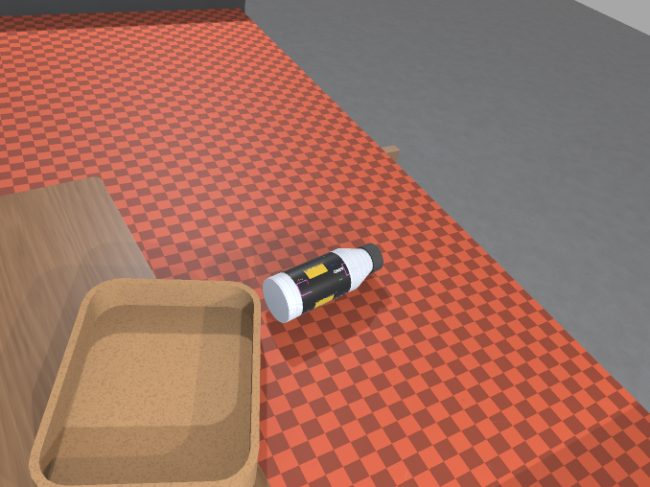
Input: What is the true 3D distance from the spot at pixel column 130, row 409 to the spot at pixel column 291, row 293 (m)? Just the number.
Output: 0.159
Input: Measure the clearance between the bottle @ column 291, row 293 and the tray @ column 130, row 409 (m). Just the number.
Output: 0.017
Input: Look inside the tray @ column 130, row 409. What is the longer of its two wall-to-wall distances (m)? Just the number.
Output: 0.178
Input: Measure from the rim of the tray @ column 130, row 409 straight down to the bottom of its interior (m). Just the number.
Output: 0.029
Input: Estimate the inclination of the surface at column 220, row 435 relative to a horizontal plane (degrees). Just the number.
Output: 0
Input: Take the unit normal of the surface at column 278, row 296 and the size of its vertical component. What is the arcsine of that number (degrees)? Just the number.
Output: 1
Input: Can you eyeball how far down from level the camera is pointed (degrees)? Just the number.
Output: 41
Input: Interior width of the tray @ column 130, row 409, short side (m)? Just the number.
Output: 0.136
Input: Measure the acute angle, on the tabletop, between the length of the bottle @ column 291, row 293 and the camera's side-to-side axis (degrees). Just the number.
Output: 37
